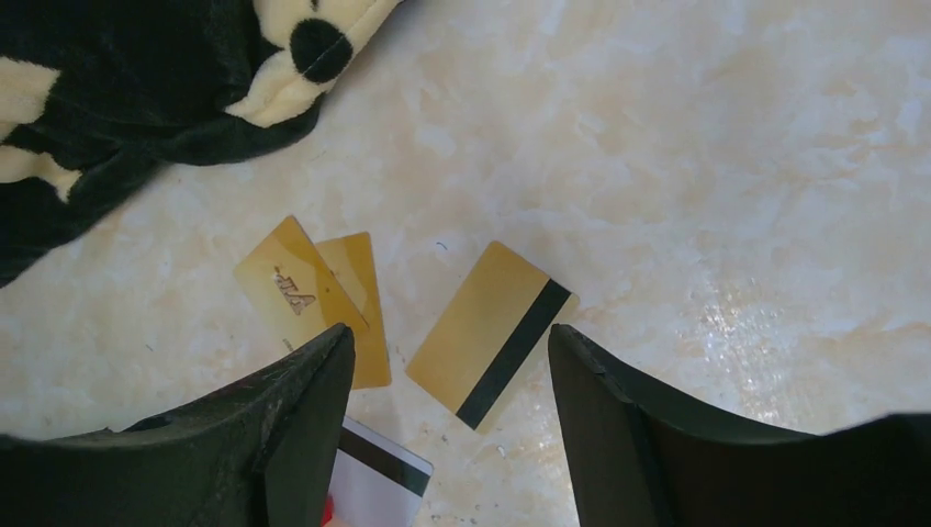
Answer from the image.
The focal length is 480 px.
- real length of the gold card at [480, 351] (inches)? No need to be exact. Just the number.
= 3
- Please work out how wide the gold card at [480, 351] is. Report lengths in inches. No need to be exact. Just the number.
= 2
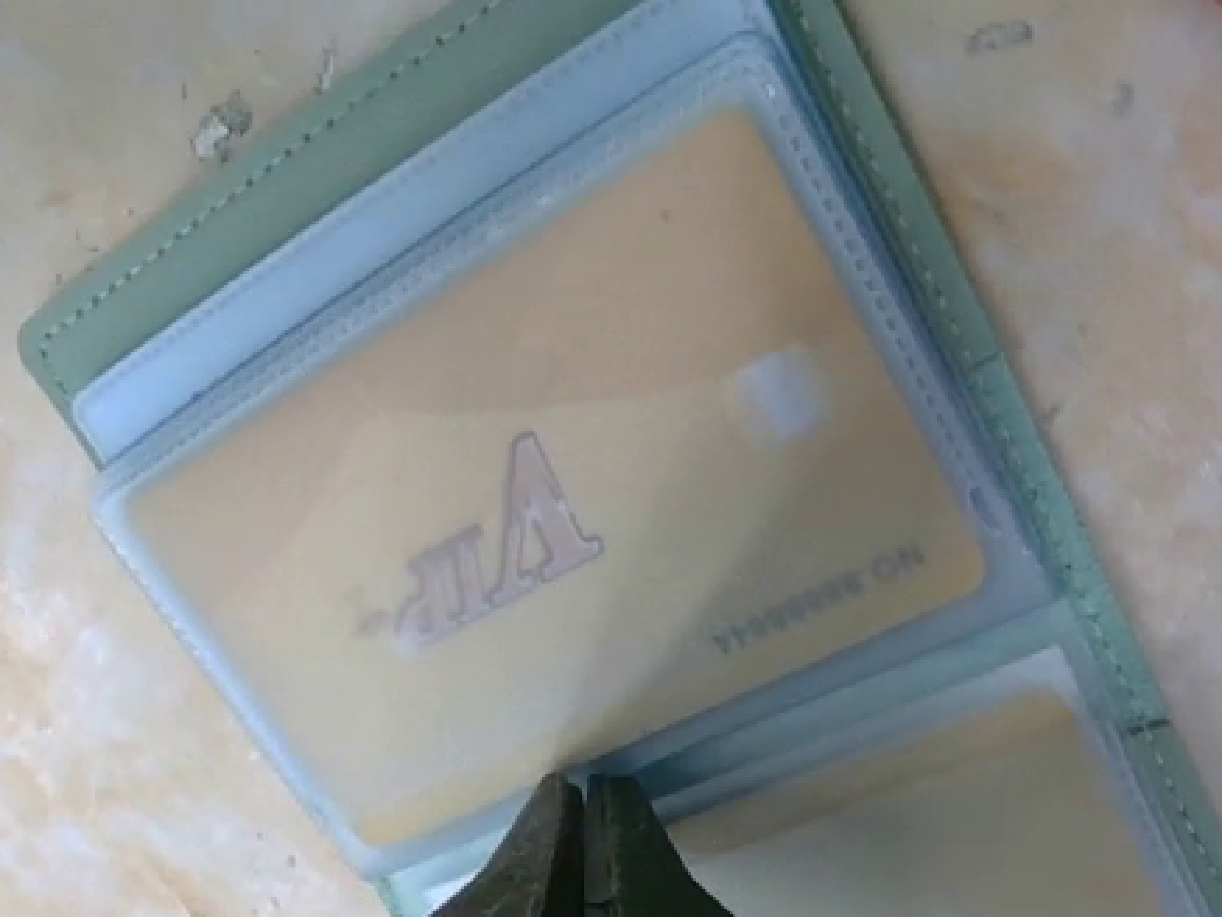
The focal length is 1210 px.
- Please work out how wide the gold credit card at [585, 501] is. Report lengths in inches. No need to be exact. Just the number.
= 2
